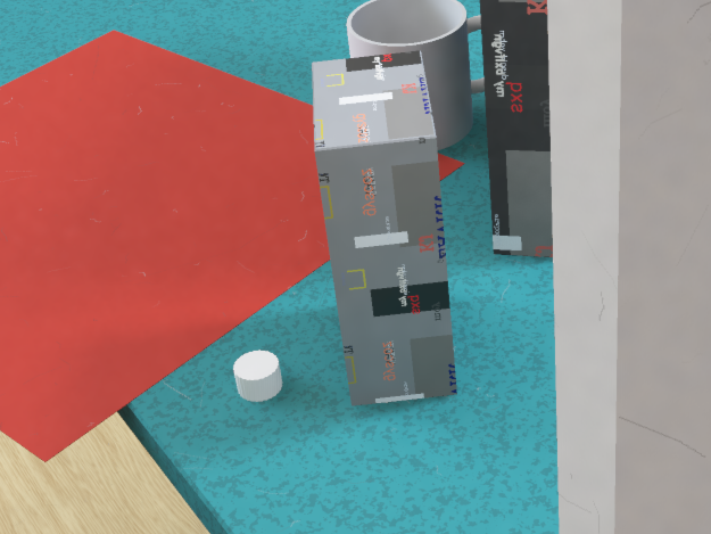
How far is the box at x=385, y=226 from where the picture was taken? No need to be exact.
67 centimetres
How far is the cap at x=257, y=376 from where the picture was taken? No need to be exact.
74 centimetres
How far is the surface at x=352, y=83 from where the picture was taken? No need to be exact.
69 centimetres
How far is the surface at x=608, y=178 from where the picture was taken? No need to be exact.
25 centimetres
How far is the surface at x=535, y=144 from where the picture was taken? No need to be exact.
78 centimetres
